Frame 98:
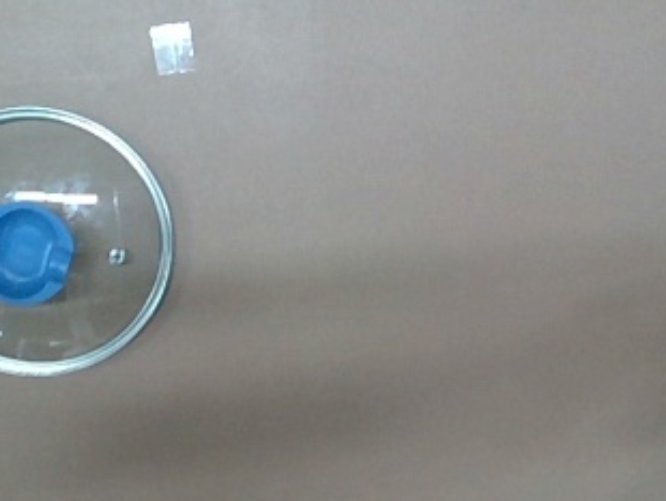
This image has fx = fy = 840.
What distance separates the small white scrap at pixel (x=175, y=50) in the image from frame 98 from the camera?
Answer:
About 51.7 centimeters
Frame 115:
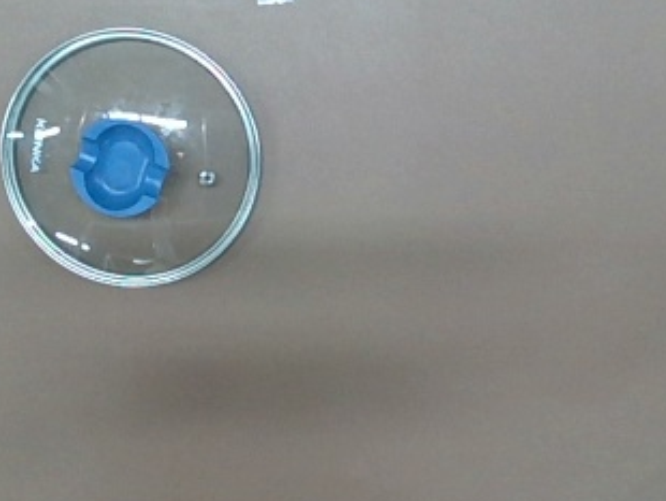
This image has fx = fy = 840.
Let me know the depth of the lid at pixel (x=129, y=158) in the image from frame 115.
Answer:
About 53.0 centimeters
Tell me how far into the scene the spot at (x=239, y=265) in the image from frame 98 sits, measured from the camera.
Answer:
About 54.8 centimeters
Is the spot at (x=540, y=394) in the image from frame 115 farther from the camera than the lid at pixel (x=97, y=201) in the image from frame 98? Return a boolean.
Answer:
True
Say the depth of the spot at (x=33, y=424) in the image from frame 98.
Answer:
About 54.8 centimeters
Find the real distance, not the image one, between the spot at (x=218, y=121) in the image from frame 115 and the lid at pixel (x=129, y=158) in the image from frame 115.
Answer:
About 6.4 centimeters
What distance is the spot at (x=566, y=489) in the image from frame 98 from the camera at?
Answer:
About 61.2 centimeters
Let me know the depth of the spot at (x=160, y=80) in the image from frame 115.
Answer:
About 54.4 centimeters
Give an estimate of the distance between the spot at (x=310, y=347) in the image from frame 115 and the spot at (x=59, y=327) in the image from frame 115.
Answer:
About 17.8 centimeters
